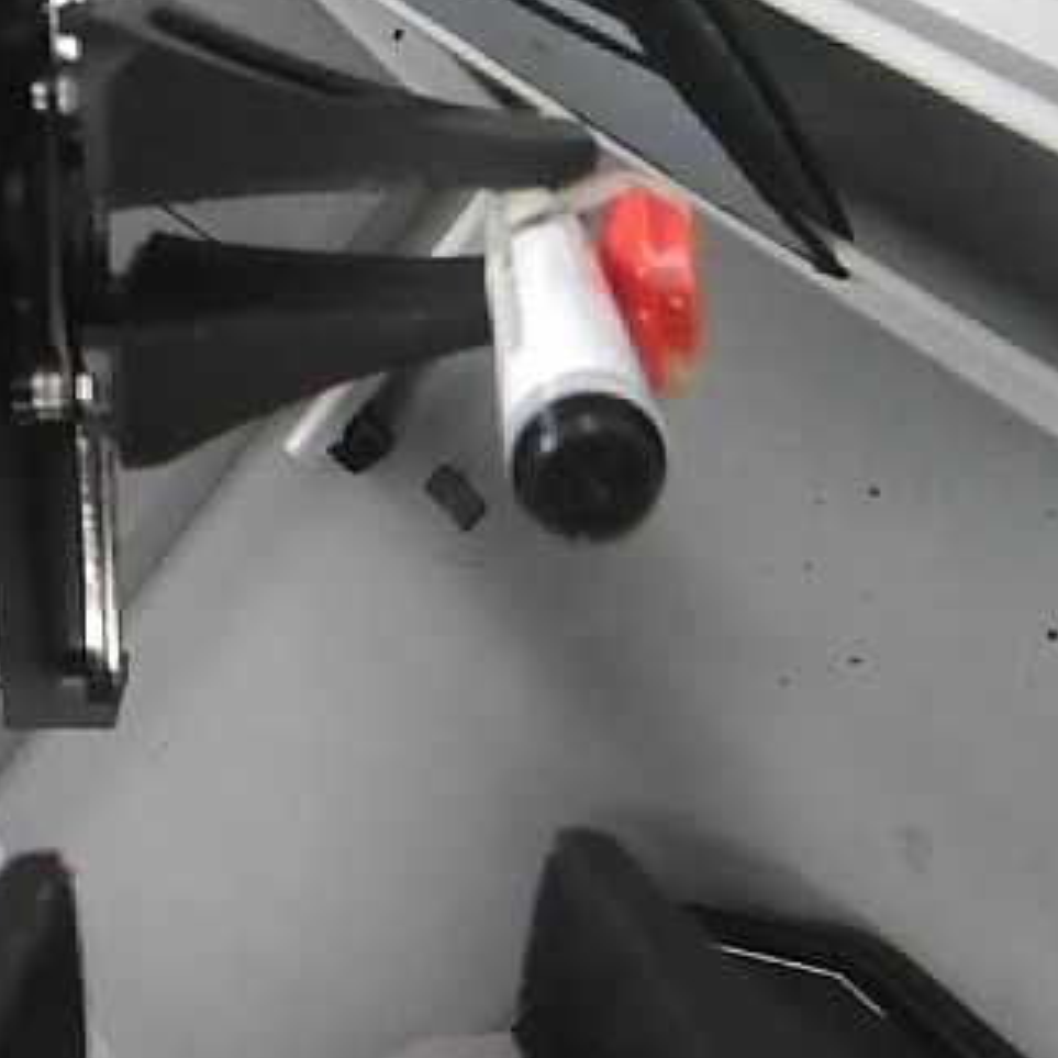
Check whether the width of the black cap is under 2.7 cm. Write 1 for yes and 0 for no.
1

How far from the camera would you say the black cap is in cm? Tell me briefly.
The distance from the camera to the black cap is 15.2 cm.

